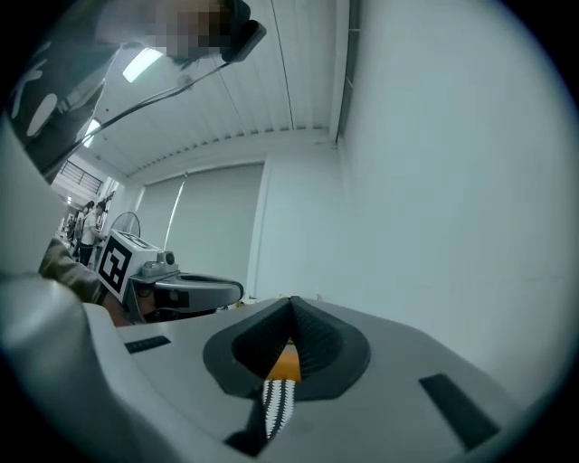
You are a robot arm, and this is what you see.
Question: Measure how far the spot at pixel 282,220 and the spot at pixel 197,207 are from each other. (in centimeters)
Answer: Somewhere around 146.3 cm.

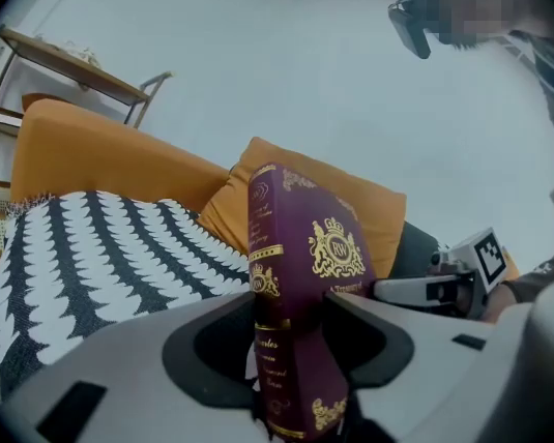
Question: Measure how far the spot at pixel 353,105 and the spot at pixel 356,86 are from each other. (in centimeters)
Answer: Somewhere around 11.1 cm.

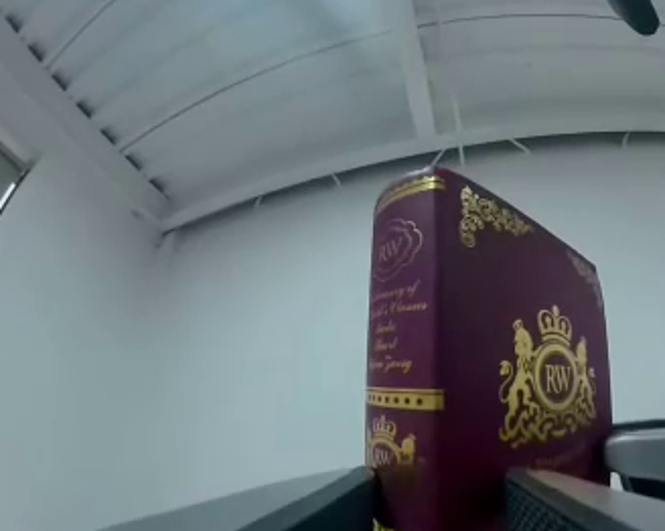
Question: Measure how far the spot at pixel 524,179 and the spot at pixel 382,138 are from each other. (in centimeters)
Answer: Somewhere around 81.7 cm.

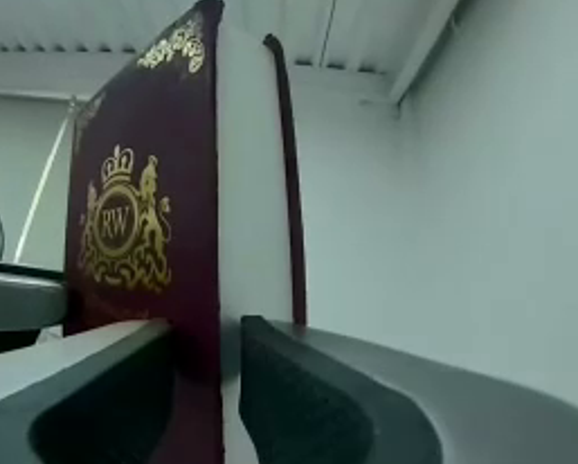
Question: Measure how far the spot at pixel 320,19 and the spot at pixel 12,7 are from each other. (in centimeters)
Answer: Somewhere around 241.1 cm.

